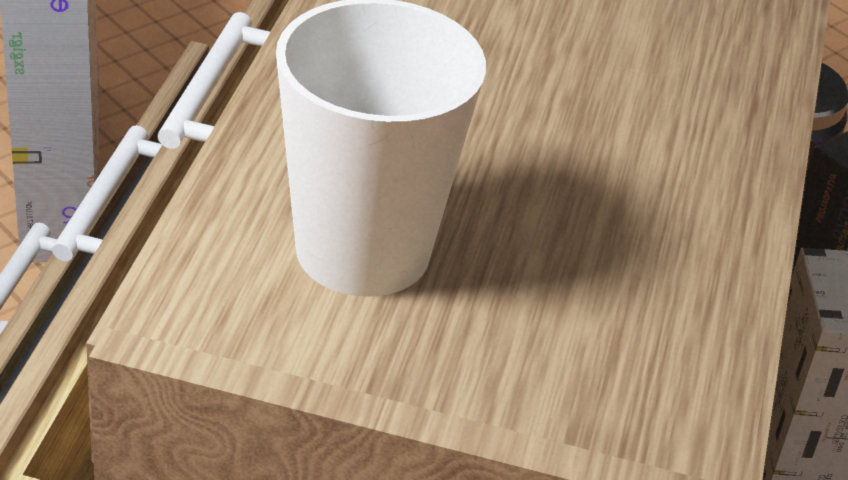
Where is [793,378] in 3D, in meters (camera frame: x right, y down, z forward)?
(0.212, 0.080, 0.998)

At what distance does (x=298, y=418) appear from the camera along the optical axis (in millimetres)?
612

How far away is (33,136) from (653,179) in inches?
20.63

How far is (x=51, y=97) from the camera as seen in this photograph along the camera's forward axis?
3.608 feet

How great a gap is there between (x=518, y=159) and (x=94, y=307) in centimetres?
21.3

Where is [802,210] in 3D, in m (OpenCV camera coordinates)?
(0.236, -0.018, 1.084)

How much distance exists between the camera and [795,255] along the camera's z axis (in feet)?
3.622

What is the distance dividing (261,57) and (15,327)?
8.39 inches

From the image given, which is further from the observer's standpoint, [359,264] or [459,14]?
[459,14]

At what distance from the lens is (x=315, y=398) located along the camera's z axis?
614 millimetres

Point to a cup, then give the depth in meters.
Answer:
(367, 161), 0.603 meters

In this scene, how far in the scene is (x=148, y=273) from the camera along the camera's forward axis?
65.5cm

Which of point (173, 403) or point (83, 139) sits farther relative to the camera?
point (83, 139)

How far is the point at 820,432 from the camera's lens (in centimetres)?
100.2

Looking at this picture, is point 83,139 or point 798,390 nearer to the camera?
point 798,390

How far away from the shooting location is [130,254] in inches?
32.81

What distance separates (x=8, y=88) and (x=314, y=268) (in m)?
0.498

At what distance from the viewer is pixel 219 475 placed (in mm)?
643
